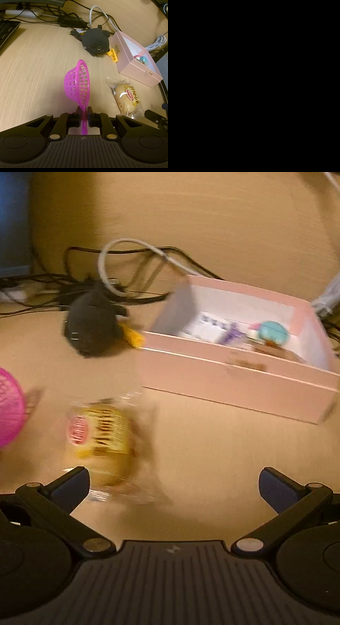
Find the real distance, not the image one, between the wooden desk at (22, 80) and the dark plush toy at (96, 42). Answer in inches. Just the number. 7.5
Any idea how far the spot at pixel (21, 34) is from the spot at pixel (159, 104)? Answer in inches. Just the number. 21.7
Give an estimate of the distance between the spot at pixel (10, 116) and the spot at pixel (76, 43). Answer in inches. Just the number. 10.0
